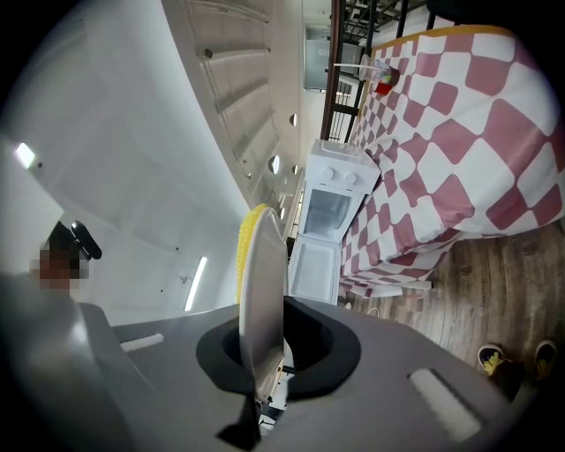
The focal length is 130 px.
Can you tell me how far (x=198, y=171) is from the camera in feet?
6.074

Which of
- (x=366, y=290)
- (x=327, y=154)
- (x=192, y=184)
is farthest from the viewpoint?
(x=192, y=184)

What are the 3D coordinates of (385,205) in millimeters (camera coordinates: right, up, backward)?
(305, 69, -338)

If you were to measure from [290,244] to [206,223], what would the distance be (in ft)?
7.679

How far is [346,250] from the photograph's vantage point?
2.019 ft

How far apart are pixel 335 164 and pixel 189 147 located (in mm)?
1962

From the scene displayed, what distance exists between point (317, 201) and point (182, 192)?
3013 millimetres

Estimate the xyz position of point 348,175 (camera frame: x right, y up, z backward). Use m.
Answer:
(0.210, 0.172, -0.389)

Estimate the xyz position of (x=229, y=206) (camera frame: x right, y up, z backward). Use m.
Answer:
(-1.164, 0.481, -2.734)

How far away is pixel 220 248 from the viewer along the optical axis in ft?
11.878

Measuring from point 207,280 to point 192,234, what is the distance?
4.197ft

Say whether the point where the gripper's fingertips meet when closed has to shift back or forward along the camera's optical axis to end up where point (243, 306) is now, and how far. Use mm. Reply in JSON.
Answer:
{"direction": "back", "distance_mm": 35}

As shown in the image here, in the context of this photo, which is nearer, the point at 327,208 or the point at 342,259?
the point at 342,259

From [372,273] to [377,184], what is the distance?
319 mm

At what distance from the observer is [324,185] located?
18.93 inches

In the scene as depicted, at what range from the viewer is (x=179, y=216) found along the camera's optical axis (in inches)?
99.15

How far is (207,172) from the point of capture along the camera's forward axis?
1835 mm

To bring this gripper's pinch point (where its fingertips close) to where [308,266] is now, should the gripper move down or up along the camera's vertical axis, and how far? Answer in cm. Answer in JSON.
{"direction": "down", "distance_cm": 13.0}

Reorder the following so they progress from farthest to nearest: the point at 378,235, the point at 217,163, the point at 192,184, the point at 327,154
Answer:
the point at 192,184 > the point at 217,163 > the point at 327,154 > the point at 378,235

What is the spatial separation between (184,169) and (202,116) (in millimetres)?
1169

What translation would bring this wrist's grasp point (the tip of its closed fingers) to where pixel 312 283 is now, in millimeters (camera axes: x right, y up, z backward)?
(138, -199, -466)

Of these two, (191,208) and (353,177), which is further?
(191,208)

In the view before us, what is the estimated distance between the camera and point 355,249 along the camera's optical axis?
1.666ft

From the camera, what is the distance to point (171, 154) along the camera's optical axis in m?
1.525

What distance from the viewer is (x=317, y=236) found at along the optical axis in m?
0.714

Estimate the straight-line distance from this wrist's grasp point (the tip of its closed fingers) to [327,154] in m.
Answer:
0.454
